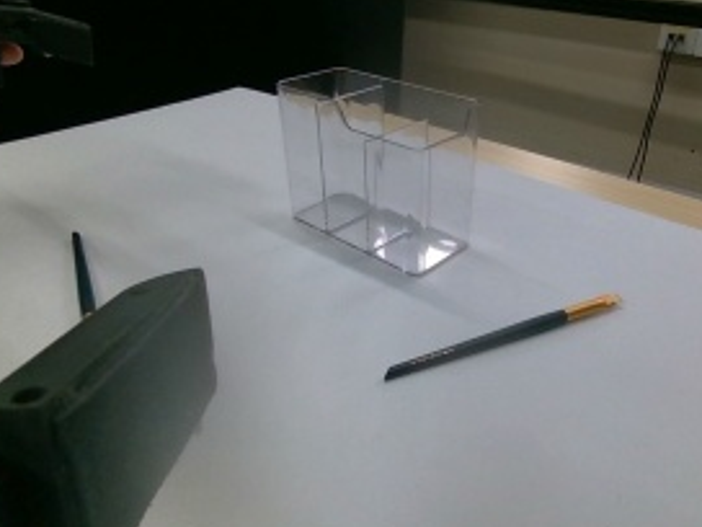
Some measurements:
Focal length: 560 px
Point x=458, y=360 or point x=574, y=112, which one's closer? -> I'd say point x=458, y=360.
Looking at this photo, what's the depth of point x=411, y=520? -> It's 210mm away.
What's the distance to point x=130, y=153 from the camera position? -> The depth is 558mm.
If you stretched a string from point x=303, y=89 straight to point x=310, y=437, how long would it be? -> Looks like 238mm.
